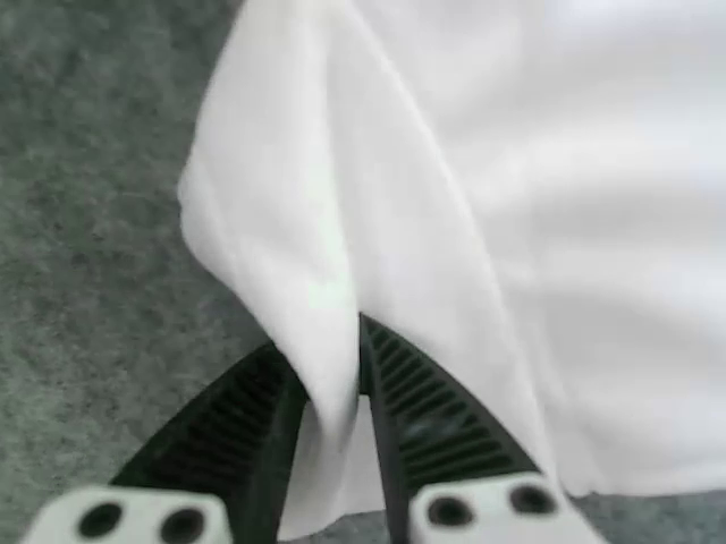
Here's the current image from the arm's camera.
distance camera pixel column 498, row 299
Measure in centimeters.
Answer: About 13.1 cm.
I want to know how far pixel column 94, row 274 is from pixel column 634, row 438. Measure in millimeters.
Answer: About 141 mm.
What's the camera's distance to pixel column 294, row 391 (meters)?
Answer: About 0.112 m.
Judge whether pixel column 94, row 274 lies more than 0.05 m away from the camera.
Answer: Yes.
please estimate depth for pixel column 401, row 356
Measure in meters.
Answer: About 0.114 m.
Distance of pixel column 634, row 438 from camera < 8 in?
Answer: Yes.
